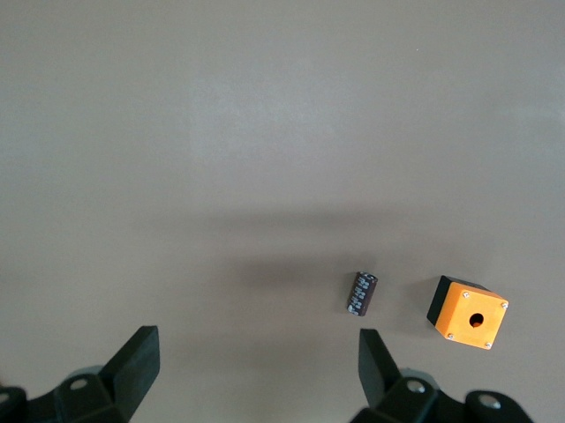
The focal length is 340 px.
Depth reading at the surface at <463, 302>? (Unit: mm)
478
I want to know how far the surface at <380, 38> is from the camera. (Unit: mm)
481
Please determine how far apart the surface at <254, 300> and the surface at <463, 302> are. (Unit: mm)
306
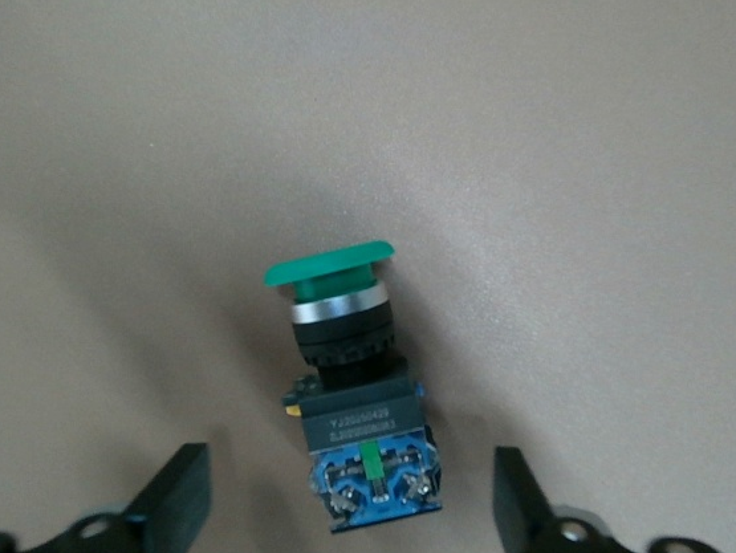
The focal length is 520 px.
Depth reading at the surface at <527, 543>? (Unit: mm)
113
I want to know how far the surface at <68, 161> is from the camera. (Unit: mm)
170
Please determine how far apart the surface at <261, 480> and the surface at <434, 422> are. (Unit: mm)
60
